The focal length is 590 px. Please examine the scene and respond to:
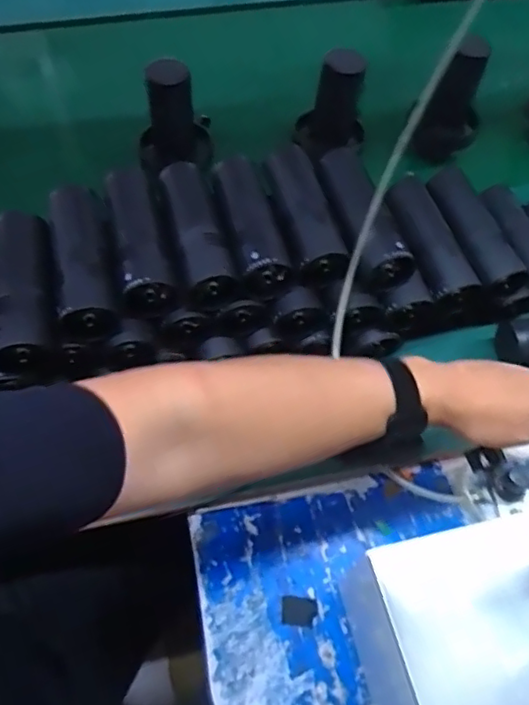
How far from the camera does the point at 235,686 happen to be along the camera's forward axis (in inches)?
21.40

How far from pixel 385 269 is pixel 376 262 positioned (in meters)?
0.019

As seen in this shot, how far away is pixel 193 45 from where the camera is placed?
109.2cm

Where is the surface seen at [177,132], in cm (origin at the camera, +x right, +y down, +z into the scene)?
(-11.8, -29.8, 79.2)

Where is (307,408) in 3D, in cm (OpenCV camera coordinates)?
(3.0, 3.9, 42.4)

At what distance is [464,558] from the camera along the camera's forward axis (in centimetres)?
45.7

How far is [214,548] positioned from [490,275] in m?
0.409

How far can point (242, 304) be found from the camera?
0.599 metres

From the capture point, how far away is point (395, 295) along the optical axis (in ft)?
2.031

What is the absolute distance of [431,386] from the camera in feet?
1.566

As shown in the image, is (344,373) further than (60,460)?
Yes

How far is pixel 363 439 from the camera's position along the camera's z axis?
461mm

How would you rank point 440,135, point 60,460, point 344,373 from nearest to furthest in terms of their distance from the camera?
point 60,460 < point 344,373 < point 440,135

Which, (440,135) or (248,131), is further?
(248,131)

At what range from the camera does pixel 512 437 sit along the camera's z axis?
0.490m

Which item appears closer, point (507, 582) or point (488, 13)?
point (507, 582)

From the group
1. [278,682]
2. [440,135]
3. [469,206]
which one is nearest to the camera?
[278,682]

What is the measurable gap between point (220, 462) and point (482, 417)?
8.76 inches

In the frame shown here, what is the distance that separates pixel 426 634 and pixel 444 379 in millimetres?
190

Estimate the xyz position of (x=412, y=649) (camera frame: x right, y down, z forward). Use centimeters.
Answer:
(10.5, 21.0, 43.3)

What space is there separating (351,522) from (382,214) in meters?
0.316

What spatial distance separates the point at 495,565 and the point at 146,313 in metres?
0.370

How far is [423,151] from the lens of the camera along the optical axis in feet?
2.694
